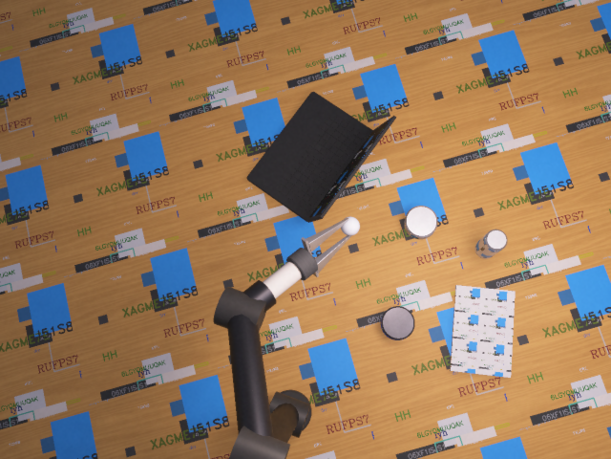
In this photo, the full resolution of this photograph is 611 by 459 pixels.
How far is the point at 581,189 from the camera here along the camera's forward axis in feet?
5.538

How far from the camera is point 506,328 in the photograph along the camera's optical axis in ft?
5.298

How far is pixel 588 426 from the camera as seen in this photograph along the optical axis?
1569 mm

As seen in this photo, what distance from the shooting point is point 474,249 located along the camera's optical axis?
166.7cm

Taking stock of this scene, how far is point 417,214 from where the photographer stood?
1665 millimetres

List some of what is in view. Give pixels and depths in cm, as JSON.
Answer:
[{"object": "can", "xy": [420, 222], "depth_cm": 166.0}, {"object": "book", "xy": [482, 331], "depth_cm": 161.7}, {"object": "laptop", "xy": [315, 158], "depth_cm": 173.6}]

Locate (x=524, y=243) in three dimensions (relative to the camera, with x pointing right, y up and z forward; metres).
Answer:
(0.571, -0.036, 1.668)

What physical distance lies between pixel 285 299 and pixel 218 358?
230 mm

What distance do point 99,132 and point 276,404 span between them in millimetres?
905

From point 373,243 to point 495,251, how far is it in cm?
31.6

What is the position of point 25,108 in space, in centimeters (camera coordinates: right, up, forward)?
(-80.1, 34.5, 183.0)

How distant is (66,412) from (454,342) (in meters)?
1.011

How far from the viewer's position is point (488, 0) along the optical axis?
181.3 cm

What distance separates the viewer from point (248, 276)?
66.67 inches

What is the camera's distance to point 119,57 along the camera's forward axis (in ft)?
6.053

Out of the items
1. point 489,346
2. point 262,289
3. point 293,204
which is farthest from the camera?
point 293,204

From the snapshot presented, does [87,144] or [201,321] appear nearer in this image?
[201,321]

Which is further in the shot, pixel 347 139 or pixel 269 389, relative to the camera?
pixel 347 139
